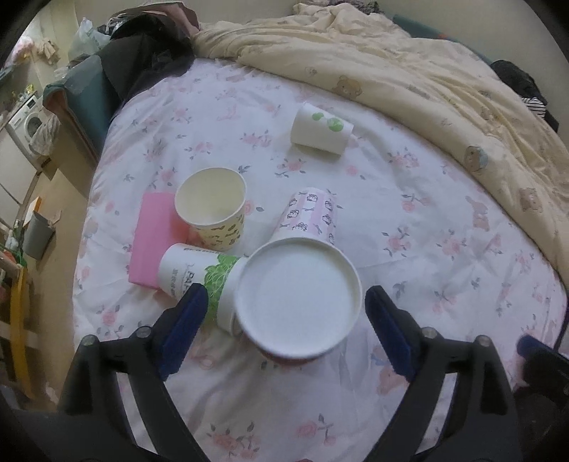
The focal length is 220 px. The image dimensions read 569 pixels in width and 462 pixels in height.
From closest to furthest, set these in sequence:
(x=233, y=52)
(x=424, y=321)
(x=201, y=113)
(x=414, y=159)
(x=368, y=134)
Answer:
(x=424, y=321)
(x=414, y=159)
(x=368, y=134)
(x=201, y=113)
(x=233, y=52)

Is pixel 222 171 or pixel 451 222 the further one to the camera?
pixel 451 222

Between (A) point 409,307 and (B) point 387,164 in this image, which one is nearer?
(A) point 409,307

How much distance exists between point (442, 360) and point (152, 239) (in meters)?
0.23

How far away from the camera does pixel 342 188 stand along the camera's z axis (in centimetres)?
28.7

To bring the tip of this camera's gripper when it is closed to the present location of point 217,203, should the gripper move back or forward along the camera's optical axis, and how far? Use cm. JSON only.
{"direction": "forward", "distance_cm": 6.2}

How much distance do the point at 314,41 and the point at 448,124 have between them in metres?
0.48

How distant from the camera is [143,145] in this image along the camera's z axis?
0.32 meters

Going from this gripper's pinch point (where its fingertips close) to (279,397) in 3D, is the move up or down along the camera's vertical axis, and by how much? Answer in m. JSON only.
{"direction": "down", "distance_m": 0.124}

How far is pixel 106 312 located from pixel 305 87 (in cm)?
55.1

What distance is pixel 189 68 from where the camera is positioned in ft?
1.78

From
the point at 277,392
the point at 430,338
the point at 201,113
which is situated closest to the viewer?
the point at 430,338

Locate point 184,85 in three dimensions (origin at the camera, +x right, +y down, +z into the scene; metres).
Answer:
(-0.263, -0.372, 0.436)

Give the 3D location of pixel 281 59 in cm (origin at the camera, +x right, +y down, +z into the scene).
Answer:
(-1.1, -41.2, 41.9)

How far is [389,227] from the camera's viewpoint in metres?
0.25

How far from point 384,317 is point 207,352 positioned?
0.17 meters

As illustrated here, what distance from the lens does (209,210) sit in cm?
18.9

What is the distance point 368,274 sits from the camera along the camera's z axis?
0.22 metres

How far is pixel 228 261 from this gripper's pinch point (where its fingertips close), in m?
0.06

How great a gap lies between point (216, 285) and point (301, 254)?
0.08m

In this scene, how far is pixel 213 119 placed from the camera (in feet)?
1.19

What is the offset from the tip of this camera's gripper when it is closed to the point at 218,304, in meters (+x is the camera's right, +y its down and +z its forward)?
(-0.051, 0.023, 0.022)

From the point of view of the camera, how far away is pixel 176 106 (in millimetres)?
381

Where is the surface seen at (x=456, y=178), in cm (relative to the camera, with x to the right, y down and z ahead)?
(29.3, -8.5, 28.5)

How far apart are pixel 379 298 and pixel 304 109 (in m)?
0.28

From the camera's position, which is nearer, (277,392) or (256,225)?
(277,392)

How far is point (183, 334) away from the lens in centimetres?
7.8
